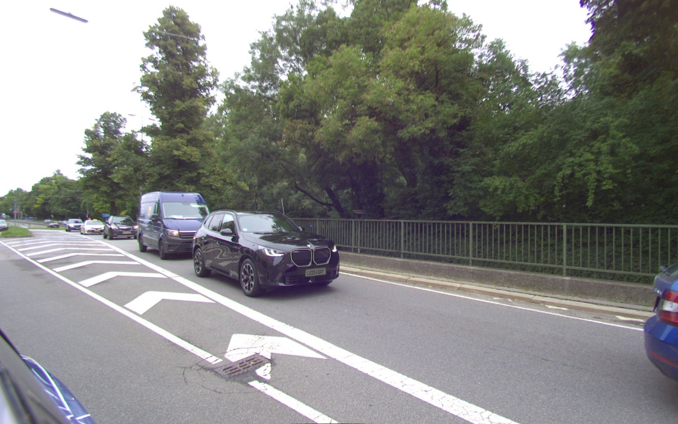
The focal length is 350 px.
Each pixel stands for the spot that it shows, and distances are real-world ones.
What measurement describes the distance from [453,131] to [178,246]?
1175 centimetres

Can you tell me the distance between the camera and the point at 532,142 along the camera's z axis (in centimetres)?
1144

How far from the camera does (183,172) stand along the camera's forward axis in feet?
106

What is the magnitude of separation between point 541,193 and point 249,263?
34.8 feet

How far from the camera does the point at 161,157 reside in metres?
33.2

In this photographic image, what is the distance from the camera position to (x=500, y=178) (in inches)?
476

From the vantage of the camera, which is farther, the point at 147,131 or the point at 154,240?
the point at 147,131

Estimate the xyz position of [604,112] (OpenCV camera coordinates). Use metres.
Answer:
(7.94, -2.81, 10.32)

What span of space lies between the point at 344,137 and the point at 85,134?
50.0 metres

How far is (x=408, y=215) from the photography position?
53.8 feet

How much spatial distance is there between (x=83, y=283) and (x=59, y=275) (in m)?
2.00

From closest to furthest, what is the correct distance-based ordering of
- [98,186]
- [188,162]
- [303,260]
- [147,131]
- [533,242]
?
[303,260], [533,242], [147,131], [188,162], [98,186]

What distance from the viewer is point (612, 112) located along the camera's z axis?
33.5ft

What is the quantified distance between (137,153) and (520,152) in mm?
33926

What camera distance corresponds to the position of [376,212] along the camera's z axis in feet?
63.7

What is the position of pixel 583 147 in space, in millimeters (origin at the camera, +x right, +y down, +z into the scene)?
(7346, -1805, 10349)

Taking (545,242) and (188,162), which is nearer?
(545,242)

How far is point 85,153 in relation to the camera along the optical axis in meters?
47.3

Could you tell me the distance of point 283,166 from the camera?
2156cm

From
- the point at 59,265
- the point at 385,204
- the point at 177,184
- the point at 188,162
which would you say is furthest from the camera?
the point at 188,162

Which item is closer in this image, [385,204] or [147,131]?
[385,204]

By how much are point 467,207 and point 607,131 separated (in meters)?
4.83

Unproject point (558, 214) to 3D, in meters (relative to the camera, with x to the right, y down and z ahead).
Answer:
(7.60, 0.11, 11.89)
